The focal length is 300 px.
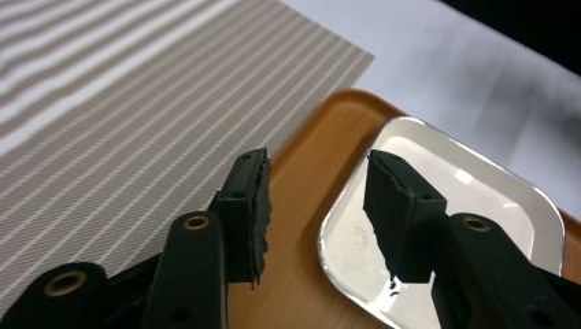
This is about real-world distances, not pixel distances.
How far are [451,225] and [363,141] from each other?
0.599 feet

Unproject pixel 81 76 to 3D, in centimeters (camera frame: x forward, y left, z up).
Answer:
(23.4, 16.6, 7.1)

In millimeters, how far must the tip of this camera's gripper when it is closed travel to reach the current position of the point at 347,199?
112

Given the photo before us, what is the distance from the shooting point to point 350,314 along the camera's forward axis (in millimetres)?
183

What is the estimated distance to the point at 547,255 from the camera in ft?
0.70

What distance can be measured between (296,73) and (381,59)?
95 millimetres

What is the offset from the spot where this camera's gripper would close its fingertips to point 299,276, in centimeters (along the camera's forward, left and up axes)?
(7.5, 0.4, -6.3)

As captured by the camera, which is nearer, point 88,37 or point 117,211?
point 117,211

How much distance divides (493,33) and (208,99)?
35.3 centimetres

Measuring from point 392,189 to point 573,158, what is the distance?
311 mm

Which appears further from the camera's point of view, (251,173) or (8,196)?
(8,196)

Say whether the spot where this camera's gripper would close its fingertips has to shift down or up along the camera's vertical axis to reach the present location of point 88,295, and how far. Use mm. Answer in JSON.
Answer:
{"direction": "down", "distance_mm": 16}

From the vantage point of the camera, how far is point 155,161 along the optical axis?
0.21 metres

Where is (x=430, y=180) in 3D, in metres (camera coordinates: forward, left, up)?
(0.239, -0.113, -0.012)

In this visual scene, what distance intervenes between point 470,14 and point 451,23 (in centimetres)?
4.8

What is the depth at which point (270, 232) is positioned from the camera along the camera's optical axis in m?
0.20

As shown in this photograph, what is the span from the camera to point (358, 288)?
0.19 m

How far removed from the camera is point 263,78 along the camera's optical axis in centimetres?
26.4

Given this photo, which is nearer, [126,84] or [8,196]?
[8,196]

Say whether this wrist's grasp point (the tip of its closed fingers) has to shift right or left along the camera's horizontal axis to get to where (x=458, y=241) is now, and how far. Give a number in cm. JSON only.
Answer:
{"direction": "right", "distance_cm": 2.7}

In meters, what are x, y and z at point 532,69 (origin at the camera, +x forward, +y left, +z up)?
(0.338, -0.277, 0.110)

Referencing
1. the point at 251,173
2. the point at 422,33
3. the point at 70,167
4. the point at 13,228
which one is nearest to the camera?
the point at 251,173

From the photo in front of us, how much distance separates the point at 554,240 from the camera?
0.22 metres

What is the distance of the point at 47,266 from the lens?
17.0cm

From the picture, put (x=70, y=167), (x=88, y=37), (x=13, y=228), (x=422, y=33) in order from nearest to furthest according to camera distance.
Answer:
1. (x=13, y=228)
2. (x=70, y=167)
3. (x=88, y=37)
4. (x=422, y=33)

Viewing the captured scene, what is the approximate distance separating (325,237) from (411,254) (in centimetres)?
12.7

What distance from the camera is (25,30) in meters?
0.25
